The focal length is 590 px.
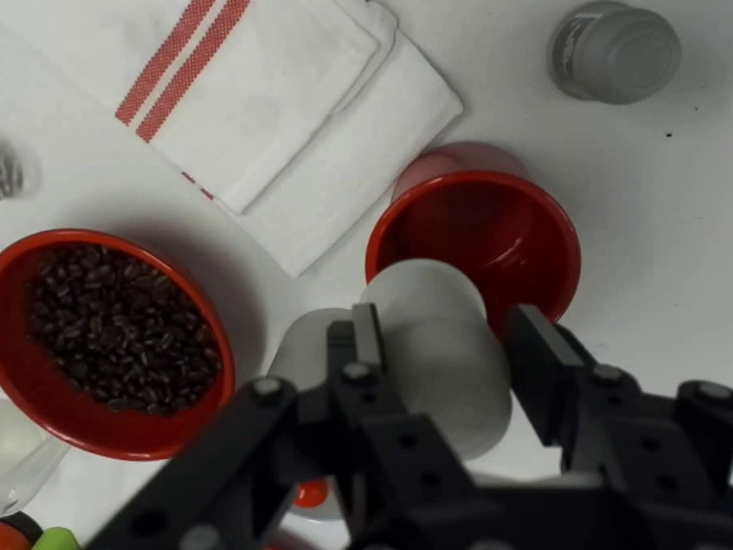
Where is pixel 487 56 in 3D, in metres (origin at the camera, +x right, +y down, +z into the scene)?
(0.061, -0.110, 0.301)

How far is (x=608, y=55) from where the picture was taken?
0.233 m

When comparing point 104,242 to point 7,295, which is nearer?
point 104,242

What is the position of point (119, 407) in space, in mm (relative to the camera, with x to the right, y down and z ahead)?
(-169, 91, 394)

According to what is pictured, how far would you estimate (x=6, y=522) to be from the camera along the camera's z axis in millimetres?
498

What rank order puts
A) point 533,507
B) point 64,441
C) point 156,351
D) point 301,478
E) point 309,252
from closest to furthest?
point 533,507, point 301,478, point 309,252, point 156,351, point 64,441

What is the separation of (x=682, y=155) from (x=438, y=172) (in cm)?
14.6

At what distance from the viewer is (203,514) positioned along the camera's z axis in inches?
3.41

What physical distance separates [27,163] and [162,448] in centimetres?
20.0

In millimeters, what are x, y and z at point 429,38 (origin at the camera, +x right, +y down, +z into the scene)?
(31, -119, 300)

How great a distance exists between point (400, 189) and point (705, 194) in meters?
0.166

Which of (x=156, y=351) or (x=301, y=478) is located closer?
(x=301, y=478)

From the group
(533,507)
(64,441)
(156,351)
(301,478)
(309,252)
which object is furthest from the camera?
(64,441)

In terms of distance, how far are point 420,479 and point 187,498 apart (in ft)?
0.118

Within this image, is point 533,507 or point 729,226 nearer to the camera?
point 533,507

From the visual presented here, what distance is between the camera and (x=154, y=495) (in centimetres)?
8.9

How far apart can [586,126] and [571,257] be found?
3.67 inches

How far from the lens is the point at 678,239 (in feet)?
1.086

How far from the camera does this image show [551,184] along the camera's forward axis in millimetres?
325

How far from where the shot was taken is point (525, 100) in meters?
0.308

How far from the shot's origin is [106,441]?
14.88 inches

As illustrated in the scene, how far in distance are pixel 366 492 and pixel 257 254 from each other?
271 mm

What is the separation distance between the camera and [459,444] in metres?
0.151
